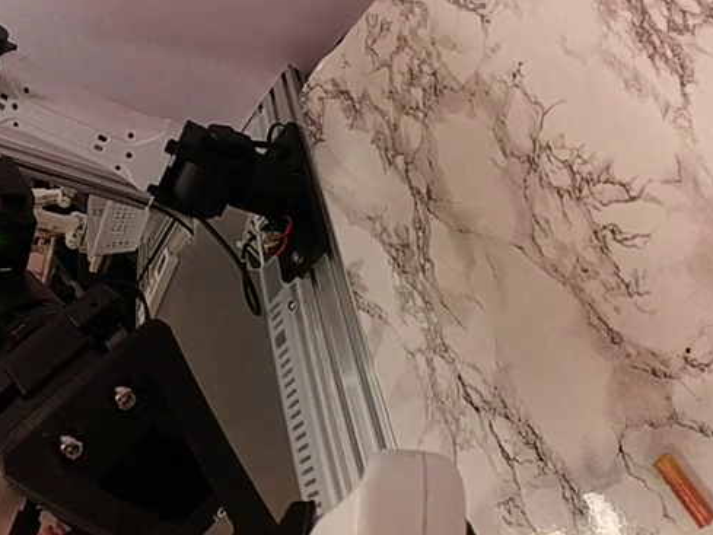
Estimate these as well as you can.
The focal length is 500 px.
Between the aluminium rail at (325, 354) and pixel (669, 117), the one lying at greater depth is the aluminium rail at (325, 354).
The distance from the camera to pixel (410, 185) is 40.3 centimetres.
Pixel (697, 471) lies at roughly 19.2 centimetres from the camera.
